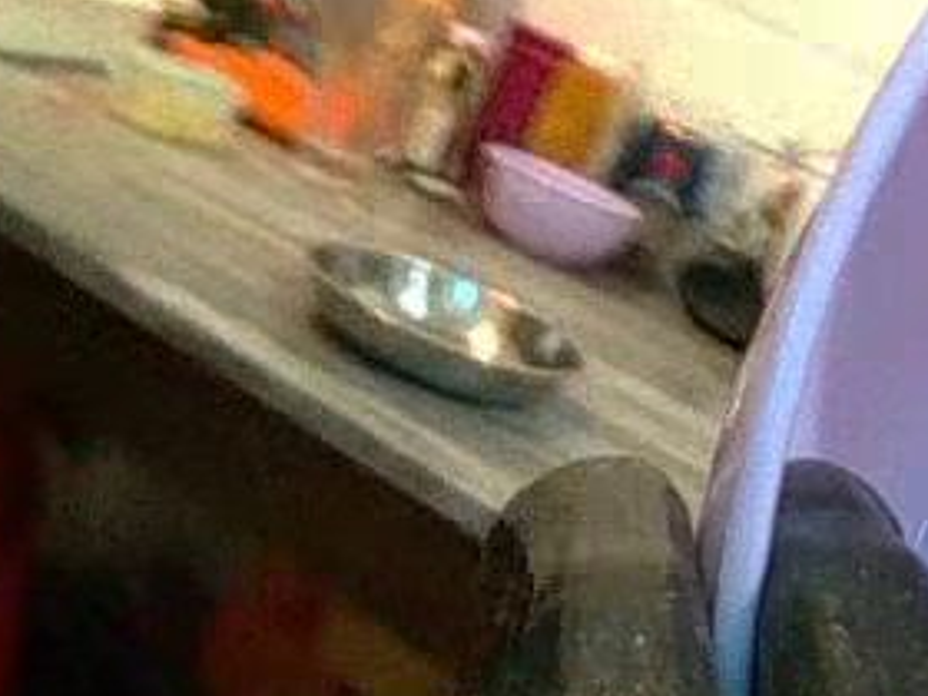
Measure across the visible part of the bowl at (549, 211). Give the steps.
Actual size ≈ 12.6 cm
Endpoints: (483, 178), (622, 248)
Size in the image = √((622 − 483)² + (248 − 178)²) = 156 px
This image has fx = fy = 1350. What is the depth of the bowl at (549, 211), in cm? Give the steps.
Distance from the camera = focal length × actual size ÷ size in the image = 1350 × 12.6 ÷ 156 = 109.0 cm
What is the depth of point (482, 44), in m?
1.21
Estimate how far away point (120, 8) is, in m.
1.02
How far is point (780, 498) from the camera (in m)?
0.08
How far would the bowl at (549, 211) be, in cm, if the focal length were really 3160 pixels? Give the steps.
Distance from the camera = focal length × actual size ÷ size in the image = 3160 × 12.6 ÷ 156 = 255.2 cm
